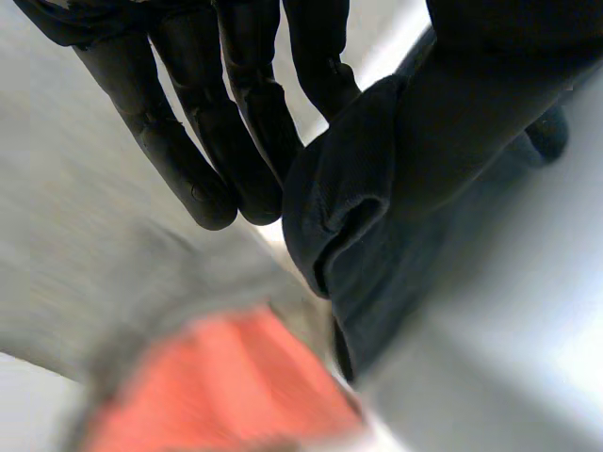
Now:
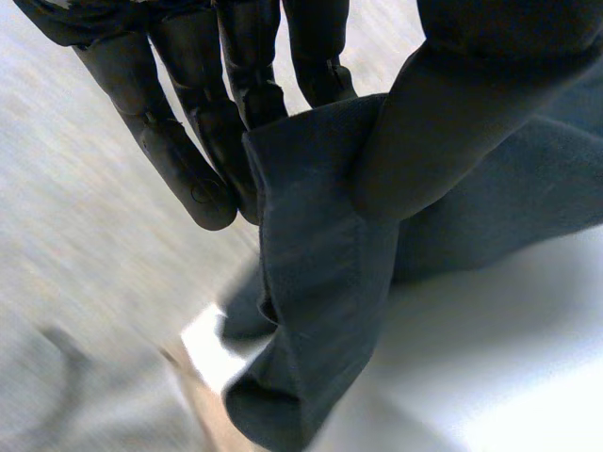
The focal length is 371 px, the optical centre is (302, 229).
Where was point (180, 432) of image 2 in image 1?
[278, 271]
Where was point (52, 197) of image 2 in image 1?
[109, 125]
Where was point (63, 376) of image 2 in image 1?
[180, 251]
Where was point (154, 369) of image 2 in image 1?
[242, 239]
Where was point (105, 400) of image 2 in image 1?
[216, 262]
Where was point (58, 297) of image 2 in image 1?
[137, 210]
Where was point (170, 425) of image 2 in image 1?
[268, 268]
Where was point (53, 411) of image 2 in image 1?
[184, 272]
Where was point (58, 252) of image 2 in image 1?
[127, 173]
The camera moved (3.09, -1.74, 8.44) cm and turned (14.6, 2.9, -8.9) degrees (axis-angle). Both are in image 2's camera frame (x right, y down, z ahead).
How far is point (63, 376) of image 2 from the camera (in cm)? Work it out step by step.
Match in image 1: (180, 251)
Lens distortion: small
Corrected for the turn = (180, 251) rotated by (-14.6, -2.9, 8.9) degrees = (143, 328)
Shift in x = 143 - 63 = 80 px
Pixels from centre = 143 - 302 = -159 px
Depth = (focal length * move right - pixels from centre * move ahead) / shift = (371 * 3.09 - (-159) * 8.44) / 80 = (1146.39 - (-1341.96)) / 80 = 2488.35 / 80 = 31.1 cm
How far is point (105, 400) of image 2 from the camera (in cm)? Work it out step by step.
Match in image 1: (216, 262)
Lens distortion: small
Corrected for the turn = (216, 262) rotated by (-14.6, -2.9, 8.9) degrees = (179, 346)
Shift in x = 179 - 105 = 74 px
Pixels from centre = 179 - 302 = -123 px
Depth = (focal length * move right - pixels from centre * move ahead) / shift = (371 * 3.09 - (-123) * 8.44) / 74 = (1146.39 - (-1038.12)) / 74 = 2184.51 / 74 = 29.5 cm
